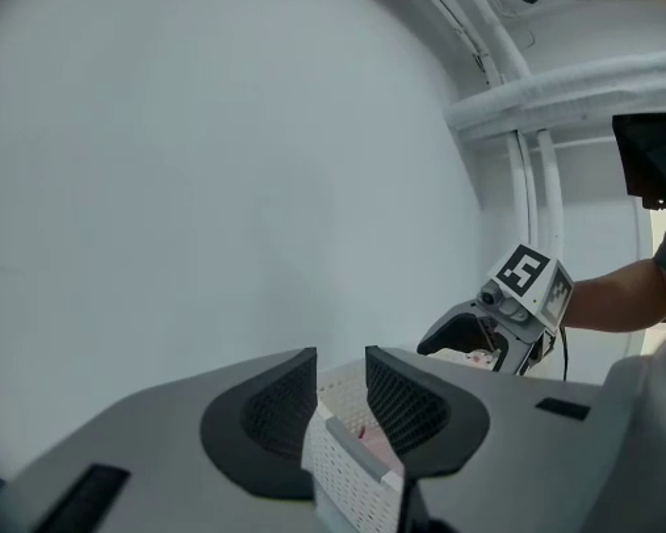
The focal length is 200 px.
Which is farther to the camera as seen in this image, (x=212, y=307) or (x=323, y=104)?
(x=323, y=104)

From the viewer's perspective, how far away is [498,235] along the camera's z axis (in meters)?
1.120

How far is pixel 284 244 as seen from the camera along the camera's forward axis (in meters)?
0.471

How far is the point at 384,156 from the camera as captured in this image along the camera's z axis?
0.632 metres

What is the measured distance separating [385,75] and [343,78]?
0.279m

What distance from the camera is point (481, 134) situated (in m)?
0.906

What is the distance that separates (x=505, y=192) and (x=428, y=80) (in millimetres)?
916

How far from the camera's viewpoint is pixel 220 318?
0.404 meters

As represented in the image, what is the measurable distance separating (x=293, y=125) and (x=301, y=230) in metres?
0.287

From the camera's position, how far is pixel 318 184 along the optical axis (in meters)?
0.506

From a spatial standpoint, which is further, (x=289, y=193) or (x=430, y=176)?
(x=430, y=176)

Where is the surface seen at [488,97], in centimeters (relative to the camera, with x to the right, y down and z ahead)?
(82.7, -89.7, 66.8)

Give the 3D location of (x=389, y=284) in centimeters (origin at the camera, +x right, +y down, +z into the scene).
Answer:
(19.8, 6.4, 67.9)

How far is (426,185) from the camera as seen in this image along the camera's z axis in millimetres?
782

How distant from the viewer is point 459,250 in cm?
98.6

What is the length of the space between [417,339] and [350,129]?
0.860 meters

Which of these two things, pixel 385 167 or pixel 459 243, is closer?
pixel 385 167

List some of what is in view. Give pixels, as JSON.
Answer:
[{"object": "basket", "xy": [351, 478]}]
